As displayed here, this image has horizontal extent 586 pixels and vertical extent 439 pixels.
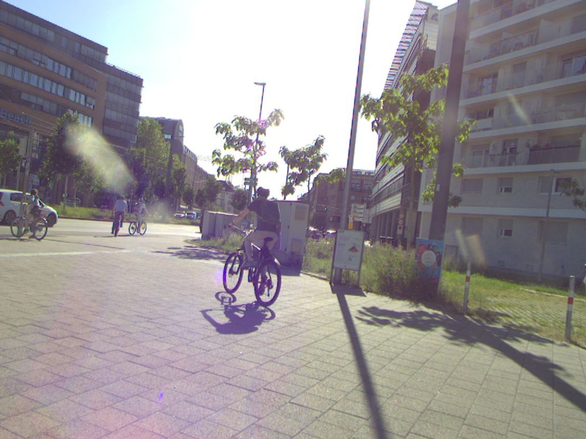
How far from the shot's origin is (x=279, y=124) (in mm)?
24905

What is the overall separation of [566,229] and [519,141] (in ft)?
23.4

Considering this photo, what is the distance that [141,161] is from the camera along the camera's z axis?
45411 millimetres

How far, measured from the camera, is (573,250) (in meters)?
38.7

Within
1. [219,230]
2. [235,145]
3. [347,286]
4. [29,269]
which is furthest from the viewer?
[219,230]

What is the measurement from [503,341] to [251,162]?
1900 cm

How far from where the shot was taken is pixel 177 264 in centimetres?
1366

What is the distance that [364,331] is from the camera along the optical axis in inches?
300

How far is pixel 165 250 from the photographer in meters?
17.5

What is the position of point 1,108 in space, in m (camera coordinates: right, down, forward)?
(-40.98, -15.11, 73.41)

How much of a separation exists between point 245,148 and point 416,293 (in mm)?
13078

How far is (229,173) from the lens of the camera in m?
25.3

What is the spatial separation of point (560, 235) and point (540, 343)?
34.6 metres

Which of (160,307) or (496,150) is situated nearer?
(160,307)

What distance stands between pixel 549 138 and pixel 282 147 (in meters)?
20.0

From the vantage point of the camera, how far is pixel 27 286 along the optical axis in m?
7.80

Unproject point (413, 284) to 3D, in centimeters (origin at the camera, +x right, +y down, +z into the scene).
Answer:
(249, 132, 1202)

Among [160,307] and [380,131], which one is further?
[380,131]

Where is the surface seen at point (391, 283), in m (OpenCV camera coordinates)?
(2.06, 1.31, 12.19)

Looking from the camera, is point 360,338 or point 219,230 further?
point 219,230

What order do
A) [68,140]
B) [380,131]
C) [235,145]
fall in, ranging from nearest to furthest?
[380,131] < [235,145] < [68,140]

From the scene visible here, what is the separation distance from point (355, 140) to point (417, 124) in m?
2.40

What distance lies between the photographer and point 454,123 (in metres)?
12.5
